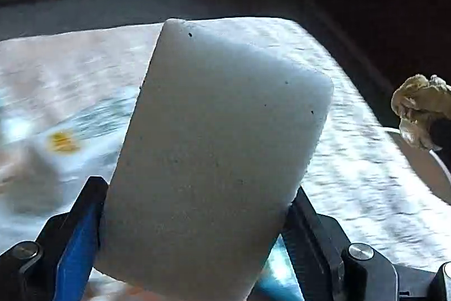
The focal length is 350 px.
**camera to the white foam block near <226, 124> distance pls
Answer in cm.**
Somewhere near 9.7 centimeters.

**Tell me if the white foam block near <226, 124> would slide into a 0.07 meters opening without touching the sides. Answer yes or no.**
Yes

